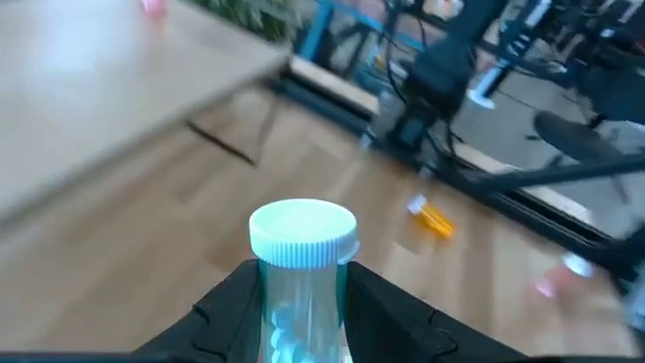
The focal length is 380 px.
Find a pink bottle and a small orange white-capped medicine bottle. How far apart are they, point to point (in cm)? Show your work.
Pink bottle: at (549, 285), depth ~ 50.1 cm
Small orange white-capped medicine bottle: at (427, 214), depth ~ 51.6 cm
Offset in the image plane ~ 18.4 cm
Depth offset = 51.6 - 50.1 = 1.5 cm
Distance = sqrt(offset in the image plane**2 + depth offset**2) = sqrt(18.4**2 + 1.5**2) = 18.5 cm
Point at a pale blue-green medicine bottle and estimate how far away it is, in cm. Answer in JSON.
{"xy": [302, 228], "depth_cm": 10.0}
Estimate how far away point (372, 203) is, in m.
0.513
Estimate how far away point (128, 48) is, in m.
0.309
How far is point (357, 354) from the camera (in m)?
0.091
